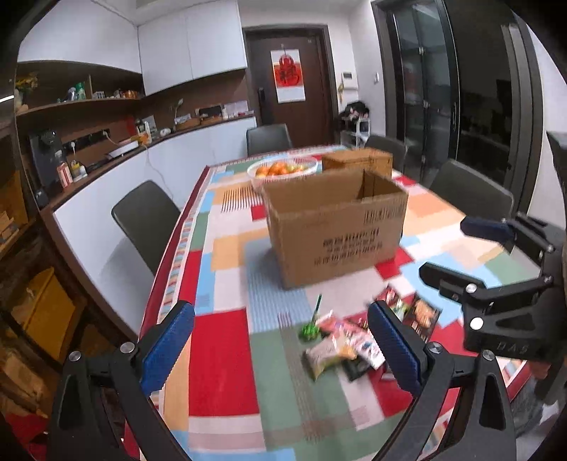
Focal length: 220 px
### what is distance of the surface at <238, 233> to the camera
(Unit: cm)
Seen from the camera, the surface at <238, 233> lies at a depth of 56.3cm.

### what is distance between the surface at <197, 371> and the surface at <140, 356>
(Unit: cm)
The distance of the surface at <197, 371> from the surface at <140, 356> is about 26.4cm.

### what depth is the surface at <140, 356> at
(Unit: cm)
Along the camera's viewing axis, the surface at <140, 356> is 6.1cm out.

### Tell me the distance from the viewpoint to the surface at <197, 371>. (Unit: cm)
The surface at <197, 371> lies at roughly 26.7cm from the camera.

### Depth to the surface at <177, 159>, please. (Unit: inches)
The surface at <177, 159> sits 74.0in from the camera.

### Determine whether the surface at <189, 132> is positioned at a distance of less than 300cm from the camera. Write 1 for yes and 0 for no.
1

